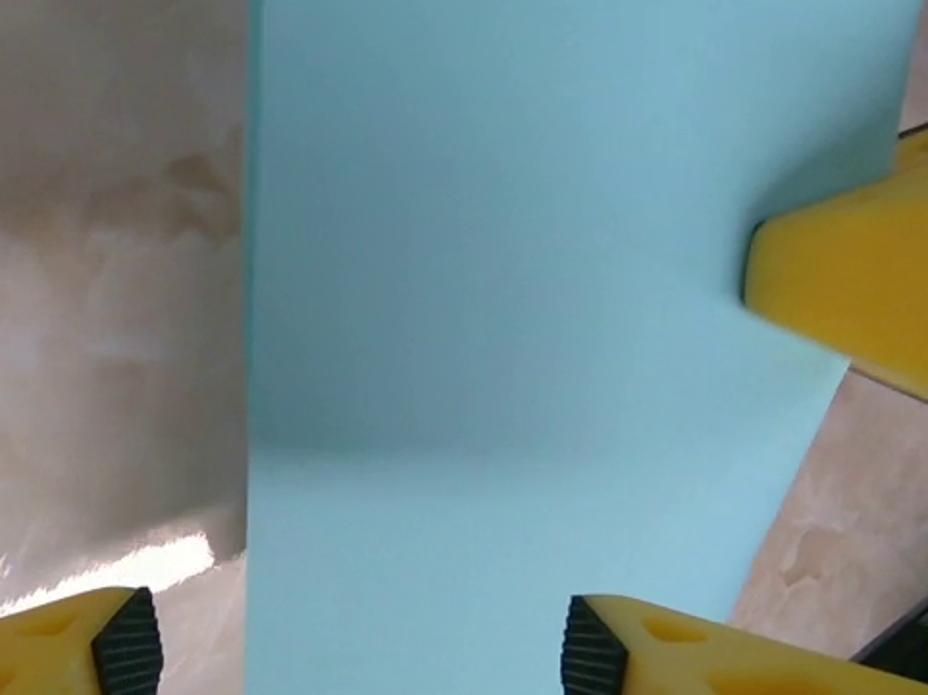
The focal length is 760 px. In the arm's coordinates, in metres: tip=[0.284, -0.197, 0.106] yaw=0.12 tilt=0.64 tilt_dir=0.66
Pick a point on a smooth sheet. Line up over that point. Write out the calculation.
Smooth sheet: pixel (541, 95)
Spot straight below the gripper: (260, 547)
Offset right in the picture ≈ 0.031 m
Offset up in the picture ≈ 0.067 m
Picture right, in the arm's axes = (cos(yaw), sin(yaw)) = (cos(0.12), sin(0.12)) = (0.993, 0.120)
Picture up, in the arm's axes = (-sin(yaw), cos(yaw)) = (-0.120, 0.993)
Move = offset right × picture right + offset up × picture up = 0.031 × (0.993, 0.120) + 0.067 × (-0.120, 0.993) = (0.023, 0.070) m
Goal = tip + move = (0.284, -0.197) + (0.023, 0.070) = (0.307, -0.127) m
Length of the move = √(0.023² + 0.070²) = 0.074 m
Already lined up (within 0.02 m)? 0.074 ≥ 0.02, so no
